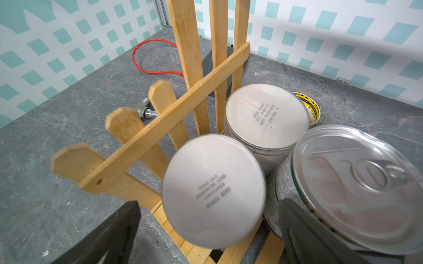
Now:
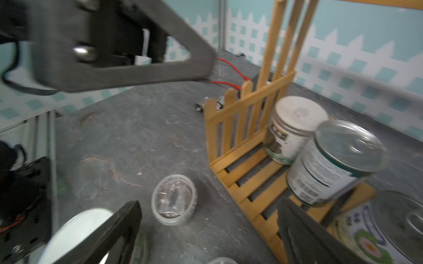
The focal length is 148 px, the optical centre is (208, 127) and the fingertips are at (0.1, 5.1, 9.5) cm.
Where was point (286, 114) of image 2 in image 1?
[242, 124]
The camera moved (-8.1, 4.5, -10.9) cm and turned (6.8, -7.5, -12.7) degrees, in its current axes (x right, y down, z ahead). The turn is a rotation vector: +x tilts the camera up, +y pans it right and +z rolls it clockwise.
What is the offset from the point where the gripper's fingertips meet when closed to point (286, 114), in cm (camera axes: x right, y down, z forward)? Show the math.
Same point in image 1: (242, 124)
Lens distortion: small
With the camera's turn undone = (242, 124) rotated by (-6.8, 7.5, 12.7) degrees = (261, 152)
Parallax in y = 152 - 114 = 38 px
Pixels from centre = 152 - 127 = 25 px
Depth = (focal length * move down - pixels from centre * move ahead) / parallax = (148 * 4.5 - 25 * (-10.9)) / 38 = (666 - (-272.5)) / 38 = 938.5 / 38 = 24.7 cm
Right of the camera: about 13.0 cm
Down from the camera: about -2.0 cm
From the fingertips = (right, down, depth) - fingertips = (13.0, -2.0, 24.7) - (0.1, 5.1, 9.5) = (12.9, -7.1, 15.2) cm
Between the fingers? no
